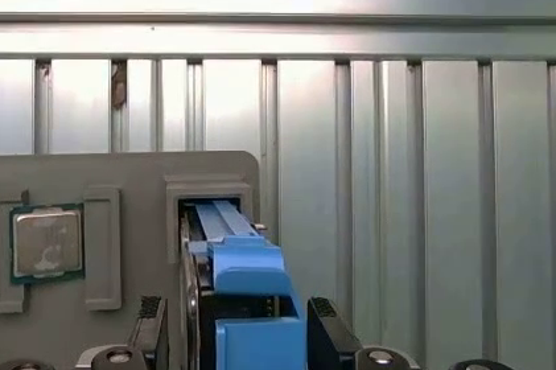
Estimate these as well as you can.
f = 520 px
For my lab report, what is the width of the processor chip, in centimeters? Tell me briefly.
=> 3.3 cm
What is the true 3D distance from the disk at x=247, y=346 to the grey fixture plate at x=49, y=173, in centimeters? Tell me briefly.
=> Roughly 17.5 cm.
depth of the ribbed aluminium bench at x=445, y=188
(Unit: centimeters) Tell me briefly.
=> 28.3 cm.
